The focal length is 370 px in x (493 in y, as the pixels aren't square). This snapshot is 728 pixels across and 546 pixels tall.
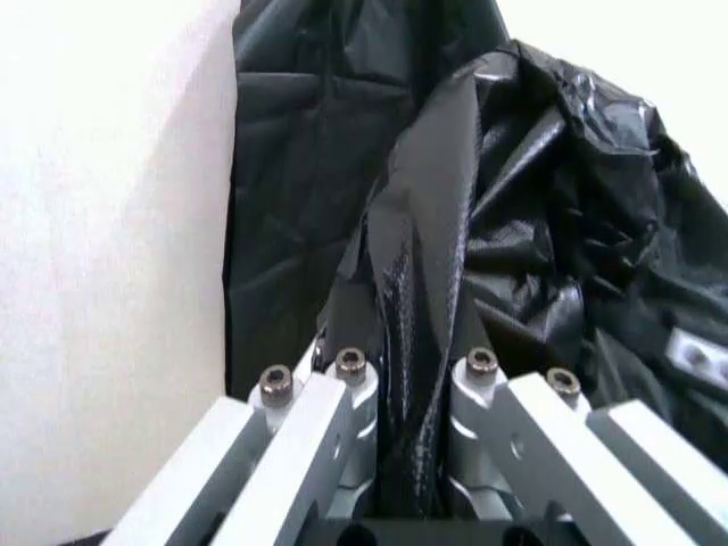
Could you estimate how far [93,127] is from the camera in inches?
10.58

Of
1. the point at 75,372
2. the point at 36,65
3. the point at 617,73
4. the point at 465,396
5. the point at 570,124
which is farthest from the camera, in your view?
the point at 617,73

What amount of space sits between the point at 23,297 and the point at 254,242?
18.7 centimetres

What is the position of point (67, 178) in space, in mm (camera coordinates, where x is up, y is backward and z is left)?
(55, -273, 221)

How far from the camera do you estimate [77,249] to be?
0.295 metres

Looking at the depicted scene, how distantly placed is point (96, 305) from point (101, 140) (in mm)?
111

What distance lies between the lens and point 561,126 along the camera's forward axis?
0.534ft

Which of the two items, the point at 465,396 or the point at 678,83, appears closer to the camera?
the point at 465,396

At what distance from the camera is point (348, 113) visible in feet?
1.071

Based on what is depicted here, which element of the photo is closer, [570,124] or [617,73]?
[570,124]

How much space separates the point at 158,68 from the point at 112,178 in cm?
7.5

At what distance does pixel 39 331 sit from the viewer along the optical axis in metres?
0.304

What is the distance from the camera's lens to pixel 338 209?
363 mm

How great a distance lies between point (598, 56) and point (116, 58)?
1.645ft

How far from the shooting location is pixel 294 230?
1.086ft

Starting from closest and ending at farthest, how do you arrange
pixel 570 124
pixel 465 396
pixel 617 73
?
pixel 465 396, pixel 570 124, pixel 617 73

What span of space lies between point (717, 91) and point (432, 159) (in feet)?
2.318

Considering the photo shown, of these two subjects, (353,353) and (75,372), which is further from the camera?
(75,372)

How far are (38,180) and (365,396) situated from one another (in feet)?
1.008

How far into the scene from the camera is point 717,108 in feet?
1.896

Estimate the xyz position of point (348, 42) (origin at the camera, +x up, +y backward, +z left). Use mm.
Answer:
(144, -301, 10)

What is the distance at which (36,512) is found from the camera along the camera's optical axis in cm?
36.2

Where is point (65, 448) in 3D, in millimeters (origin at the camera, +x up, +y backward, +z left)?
(-125, -351, 286)
